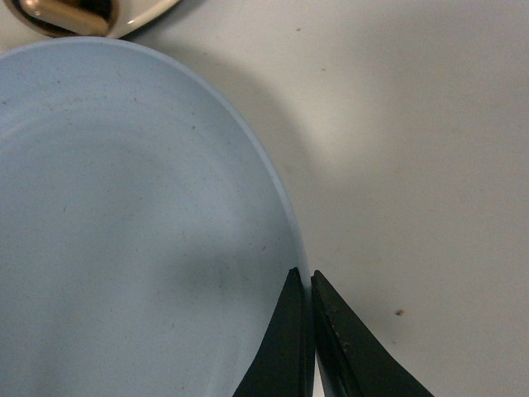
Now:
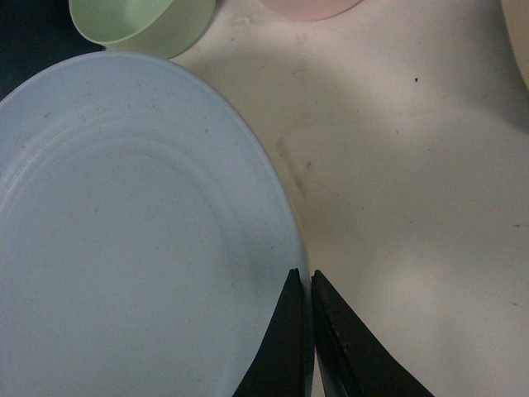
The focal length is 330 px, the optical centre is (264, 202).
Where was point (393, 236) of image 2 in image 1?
out of view
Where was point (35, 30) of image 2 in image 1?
out of view
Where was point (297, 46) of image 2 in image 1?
out of view
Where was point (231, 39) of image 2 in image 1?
out of view
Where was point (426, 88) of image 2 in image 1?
out of view
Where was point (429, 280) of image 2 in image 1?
out of view
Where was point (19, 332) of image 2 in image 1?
out of view
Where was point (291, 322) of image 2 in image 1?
on the gripper
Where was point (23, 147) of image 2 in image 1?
out of view
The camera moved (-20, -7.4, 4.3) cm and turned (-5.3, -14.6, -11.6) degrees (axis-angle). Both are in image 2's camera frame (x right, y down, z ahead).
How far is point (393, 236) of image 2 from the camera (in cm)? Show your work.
In image 1: out of view, so can't triangulate
Estimated depth ~ 17.8 cm
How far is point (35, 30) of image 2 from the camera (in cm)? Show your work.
In image 1: out of view, so can't triangulate
Estimated depth ~ 25.2 cm
